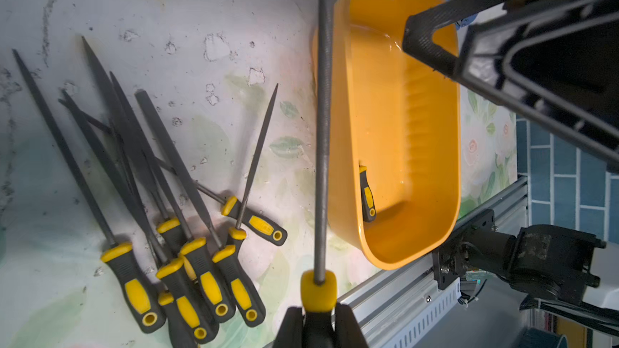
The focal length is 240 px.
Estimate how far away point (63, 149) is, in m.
0.143
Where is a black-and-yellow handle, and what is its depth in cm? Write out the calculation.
Location: (120, 258)
Opposite edges: (113, 247), (159, 327)
Size in the image = √((159 − 113)² + (327 − 247)²) = 92 px
True size ≈ 6.0 cm
Distance from the camera = focal length × true size ÷ size in the image = 240 × 6.0 ÷ 92 = 15.7 cm
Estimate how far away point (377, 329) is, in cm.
30.7
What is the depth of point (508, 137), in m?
0.512
